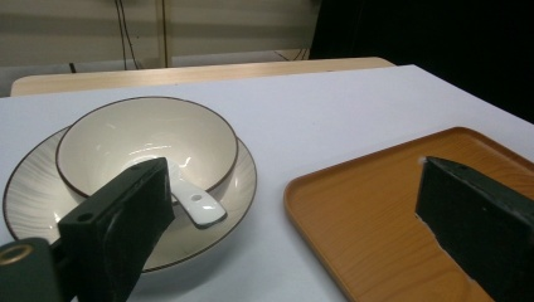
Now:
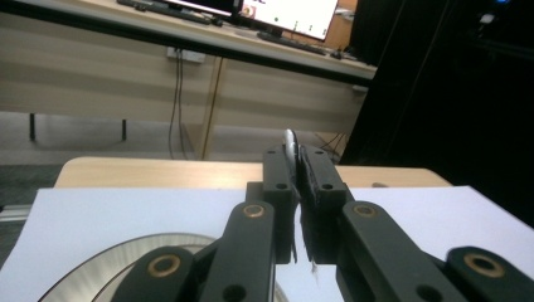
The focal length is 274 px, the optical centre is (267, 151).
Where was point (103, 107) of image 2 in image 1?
[43, 51]
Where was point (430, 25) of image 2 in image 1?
out of view
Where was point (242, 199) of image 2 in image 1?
[197, 88]
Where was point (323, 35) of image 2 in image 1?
out of view
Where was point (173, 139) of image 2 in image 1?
hidden
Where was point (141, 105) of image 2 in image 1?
[86, 43]
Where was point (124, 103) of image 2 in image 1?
[65, 44]
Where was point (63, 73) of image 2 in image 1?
out of view
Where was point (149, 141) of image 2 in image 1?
hidden
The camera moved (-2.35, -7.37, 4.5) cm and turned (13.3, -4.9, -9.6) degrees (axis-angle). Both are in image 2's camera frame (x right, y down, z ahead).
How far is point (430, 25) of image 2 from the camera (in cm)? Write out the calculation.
Match in image 1: out of view, so can't triangulate
Estimated depth ≈ 123.8 cm
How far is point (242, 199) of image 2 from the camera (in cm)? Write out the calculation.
Match in image 1: (197, 88)
Lens distortion: small
Corrected for the turn = (197, 88) rotated by (-13.3, 4.9, 9.6) degrees = (229, 145)
Shift in y = 145 - 199 = -54 px
Pixels from centre = 145 - 151 = -6 px
Depth = (focal length * move down - pixels from centre * move ahead) / shift = (274 * (-7.37) - (-6) * 4.5) / (-54) = (-2019.38 - (-27)) / (-54) = -1992.38 / (-54) = 36.9 cm
